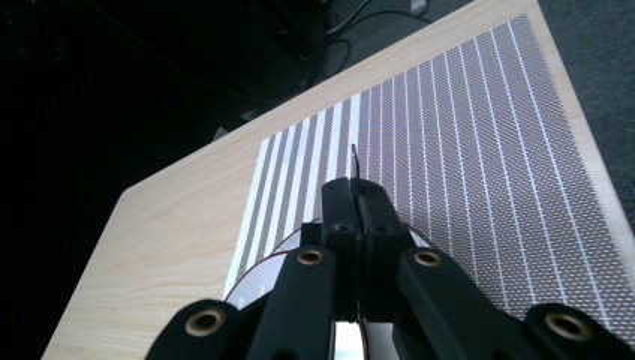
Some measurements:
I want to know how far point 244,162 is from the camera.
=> The camera is 429 mm from point 244,162.
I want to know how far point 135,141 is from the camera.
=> The camera is 1397 mm from point 135,141.
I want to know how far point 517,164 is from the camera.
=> The camera is 203 mm from point 517,164.
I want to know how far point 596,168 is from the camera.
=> The camera is 175 mm from point 596,168.
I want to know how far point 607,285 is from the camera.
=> The camera is 151 mm from point 607,285.
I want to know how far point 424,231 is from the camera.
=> The camera is 221 mm from point 424,231.
